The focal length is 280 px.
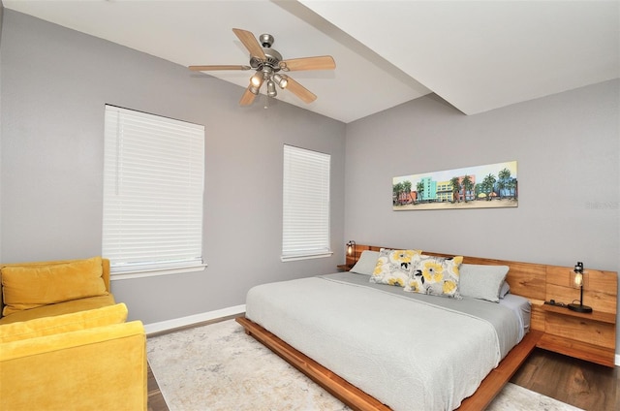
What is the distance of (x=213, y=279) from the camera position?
359 cm

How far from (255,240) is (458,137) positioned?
10.1 feet

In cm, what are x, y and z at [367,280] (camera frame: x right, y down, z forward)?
(73, 95, 354)

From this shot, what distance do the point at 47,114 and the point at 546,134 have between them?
4989mm

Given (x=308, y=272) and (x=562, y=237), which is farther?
(x=308, y=272)

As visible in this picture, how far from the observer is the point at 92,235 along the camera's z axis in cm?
280

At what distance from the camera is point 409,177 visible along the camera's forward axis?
13.6ft

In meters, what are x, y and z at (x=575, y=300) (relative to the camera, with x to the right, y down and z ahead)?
(2.58, 0.92, 2.71)

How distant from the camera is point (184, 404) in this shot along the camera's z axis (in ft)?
6.39

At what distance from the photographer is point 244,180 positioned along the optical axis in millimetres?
3879

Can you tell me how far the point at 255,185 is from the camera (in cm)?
399

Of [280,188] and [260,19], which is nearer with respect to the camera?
[260,19]

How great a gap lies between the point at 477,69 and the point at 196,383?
3.56 metres

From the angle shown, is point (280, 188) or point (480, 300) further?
point (280, 188)

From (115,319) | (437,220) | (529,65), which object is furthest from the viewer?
(437,220)

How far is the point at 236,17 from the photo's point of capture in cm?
246

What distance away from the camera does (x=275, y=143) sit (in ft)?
13.8

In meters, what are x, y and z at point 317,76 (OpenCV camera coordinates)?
(0.09, -1.59, 3.44)

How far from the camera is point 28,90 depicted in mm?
2521

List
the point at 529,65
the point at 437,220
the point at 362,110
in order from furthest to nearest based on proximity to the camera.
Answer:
the point at 362,110 → the point at 437,220 → the point at 529,65

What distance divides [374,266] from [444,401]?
2328mm

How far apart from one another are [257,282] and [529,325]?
10.5 ft

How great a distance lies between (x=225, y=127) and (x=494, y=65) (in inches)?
119
